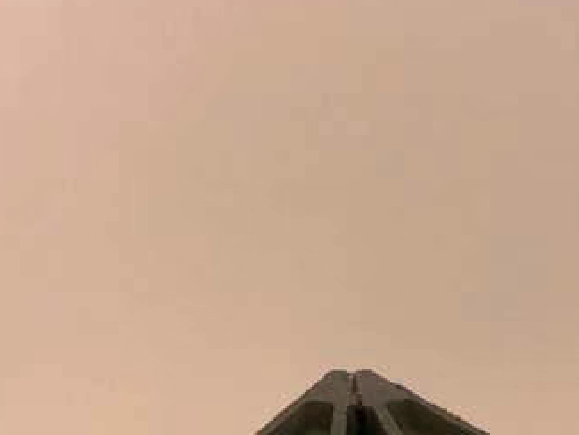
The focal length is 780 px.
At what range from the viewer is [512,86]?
58.6 cm

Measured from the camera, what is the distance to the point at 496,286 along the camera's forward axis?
0.624 meters

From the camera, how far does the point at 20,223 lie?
604 millimetres

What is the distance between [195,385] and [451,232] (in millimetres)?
246

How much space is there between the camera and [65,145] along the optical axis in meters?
0.591

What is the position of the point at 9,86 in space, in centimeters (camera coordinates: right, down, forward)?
(-20.6, -9.6, 58.1)

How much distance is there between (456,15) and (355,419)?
0.499 meters

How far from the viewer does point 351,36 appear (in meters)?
0.575

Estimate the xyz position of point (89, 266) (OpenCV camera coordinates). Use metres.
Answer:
(-0.157, 0.039, 0.613)

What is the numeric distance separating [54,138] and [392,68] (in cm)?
25.9

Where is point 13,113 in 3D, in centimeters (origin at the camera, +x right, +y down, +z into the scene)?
(-20.5, -7.7, 58.5)

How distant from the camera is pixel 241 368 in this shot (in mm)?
636

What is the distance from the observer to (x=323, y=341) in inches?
24.90

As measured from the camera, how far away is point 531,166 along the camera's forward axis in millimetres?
600

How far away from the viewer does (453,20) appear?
0.574 metres

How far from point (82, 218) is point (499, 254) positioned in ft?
1.085

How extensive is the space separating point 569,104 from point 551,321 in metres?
0.178
